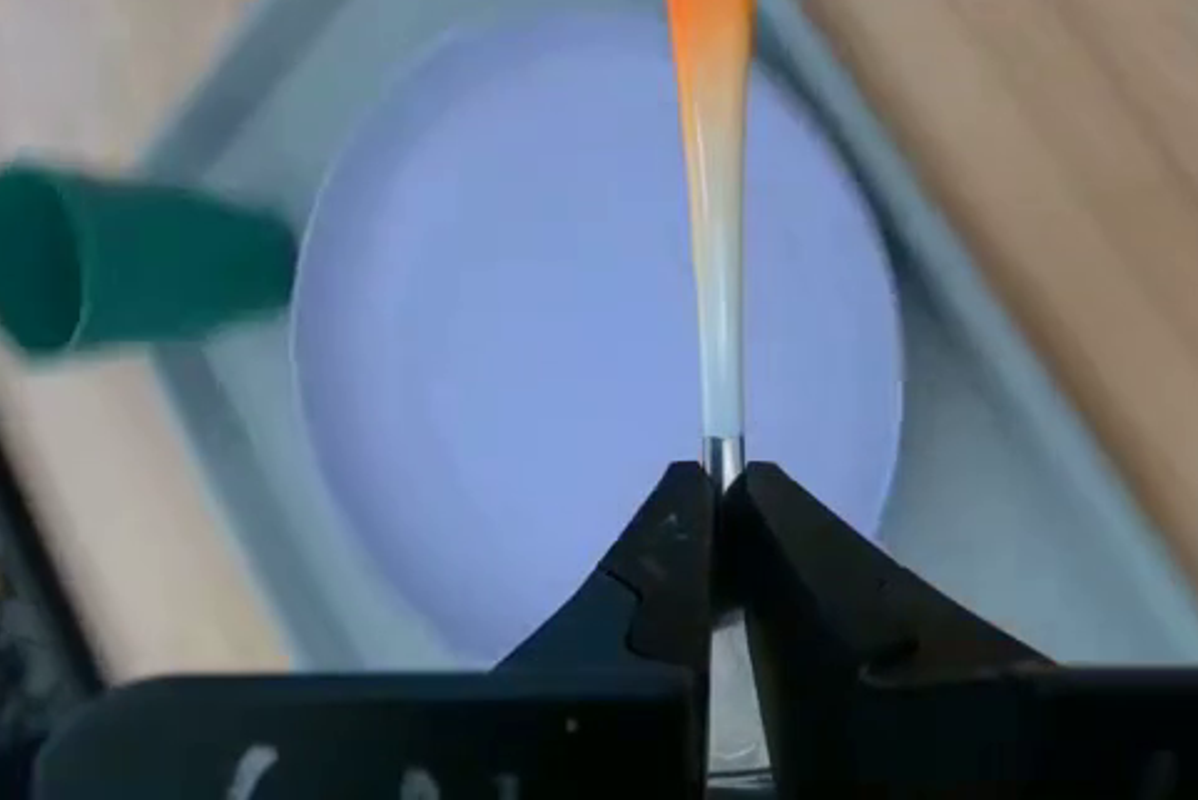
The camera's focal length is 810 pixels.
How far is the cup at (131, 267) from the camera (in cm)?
32.1
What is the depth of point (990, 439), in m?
0.250
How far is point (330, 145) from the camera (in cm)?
36.0
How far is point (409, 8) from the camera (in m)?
0.330
